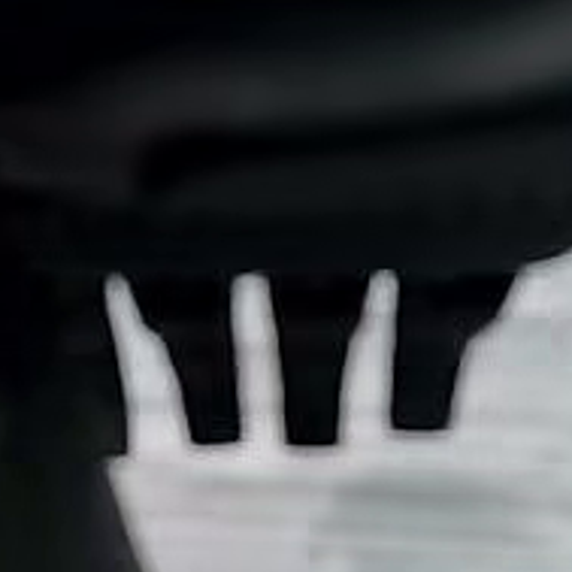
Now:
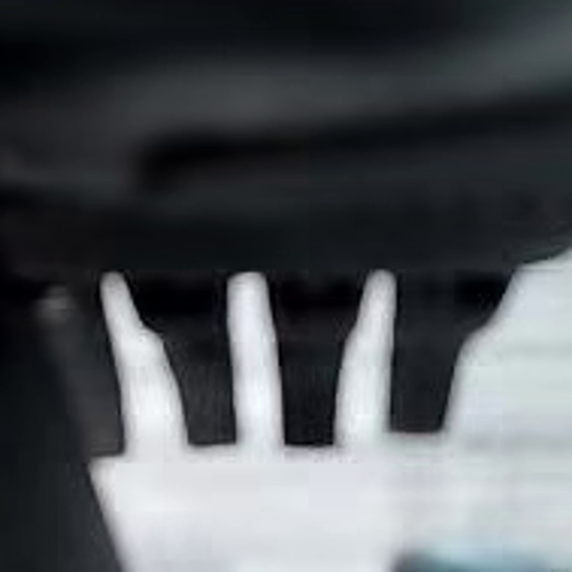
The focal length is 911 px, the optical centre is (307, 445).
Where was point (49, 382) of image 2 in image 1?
on the gripper
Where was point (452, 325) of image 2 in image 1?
on the gripper
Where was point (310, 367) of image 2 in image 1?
on the gripper
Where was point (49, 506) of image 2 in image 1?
on the gripper
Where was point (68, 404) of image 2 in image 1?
on the gripper
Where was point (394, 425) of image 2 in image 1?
on the gripper
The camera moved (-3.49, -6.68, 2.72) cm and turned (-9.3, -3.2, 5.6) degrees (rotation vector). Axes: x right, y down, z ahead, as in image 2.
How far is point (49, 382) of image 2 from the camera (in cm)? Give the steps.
Same point in image 1: it moves with the camera, so can't triangulate
Depth by eye ≈ 6.6 cm
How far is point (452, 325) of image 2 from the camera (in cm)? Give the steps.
Same point in image 1: it moves with the camera, so can't triangulate
Depth by eye ≈ 11.6 cm
